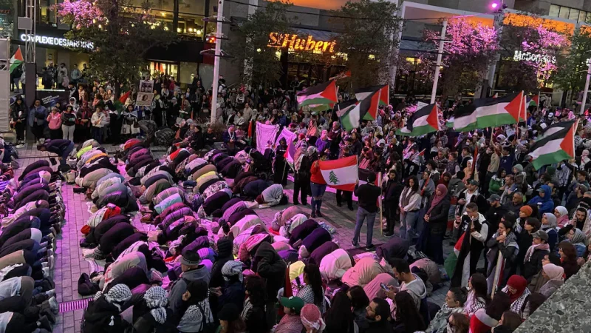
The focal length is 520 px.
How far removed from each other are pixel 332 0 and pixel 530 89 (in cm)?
1446

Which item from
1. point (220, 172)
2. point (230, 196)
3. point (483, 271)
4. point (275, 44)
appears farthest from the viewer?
point (275, 44)

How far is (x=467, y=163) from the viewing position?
38.7 ft

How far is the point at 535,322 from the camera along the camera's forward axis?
1818mm

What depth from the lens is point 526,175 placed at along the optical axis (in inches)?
470

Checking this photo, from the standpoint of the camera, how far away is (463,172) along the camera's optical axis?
1104cm

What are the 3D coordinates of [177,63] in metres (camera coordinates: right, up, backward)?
(-6.87, 6.01, -30.39)

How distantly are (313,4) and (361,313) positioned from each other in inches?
1182

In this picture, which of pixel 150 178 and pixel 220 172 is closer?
pixel 150 178

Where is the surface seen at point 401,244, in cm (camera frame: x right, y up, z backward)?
(175, -129, -862)

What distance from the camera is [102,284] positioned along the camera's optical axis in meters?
7.83

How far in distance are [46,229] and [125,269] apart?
2832 millimetres

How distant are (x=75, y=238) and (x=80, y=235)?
0.54 ft

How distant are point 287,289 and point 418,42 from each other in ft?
103

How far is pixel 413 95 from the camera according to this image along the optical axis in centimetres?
3662

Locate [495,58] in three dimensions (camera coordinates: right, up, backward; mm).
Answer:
(12714, 6839, -33156)

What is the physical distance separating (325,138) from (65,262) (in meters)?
7.68

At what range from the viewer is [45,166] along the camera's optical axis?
11.9m

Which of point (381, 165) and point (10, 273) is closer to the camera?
point (10, 273)

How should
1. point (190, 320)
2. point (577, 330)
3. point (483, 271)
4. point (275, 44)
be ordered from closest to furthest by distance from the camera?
point (577, 330)
point (190, 320)
point (483, 271)
point (275, 44)

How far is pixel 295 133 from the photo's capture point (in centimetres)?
1427

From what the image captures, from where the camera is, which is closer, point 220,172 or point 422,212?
point 422,212

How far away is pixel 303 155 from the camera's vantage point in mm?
12273
